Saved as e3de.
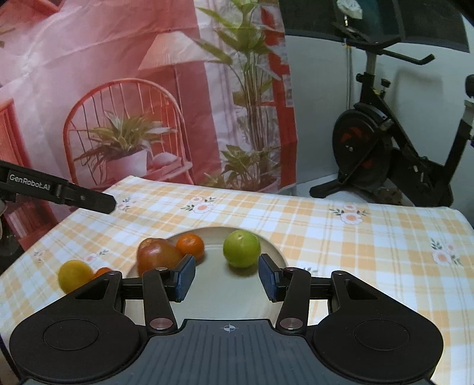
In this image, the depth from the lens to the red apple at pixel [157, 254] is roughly 232 mm.
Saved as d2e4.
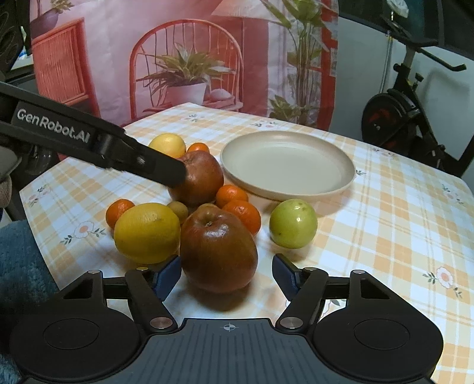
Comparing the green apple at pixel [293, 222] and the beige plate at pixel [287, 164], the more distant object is the beige plate.
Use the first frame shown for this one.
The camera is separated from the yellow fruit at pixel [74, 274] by 230 mm.
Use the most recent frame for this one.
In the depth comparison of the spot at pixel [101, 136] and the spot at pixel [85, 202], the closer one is the spot at pixel [101, 136].
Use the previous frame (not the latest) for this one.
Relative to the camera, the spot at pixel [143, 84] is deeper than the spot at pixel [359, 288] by 509 mm.
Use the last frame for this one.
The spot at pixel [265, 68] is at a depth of 740 mm.
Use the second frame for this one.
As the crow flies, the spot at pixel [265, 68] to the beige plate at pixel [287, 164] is 641 mm.
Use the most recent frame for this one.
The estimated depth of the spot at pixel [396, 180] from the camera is 296 mm.
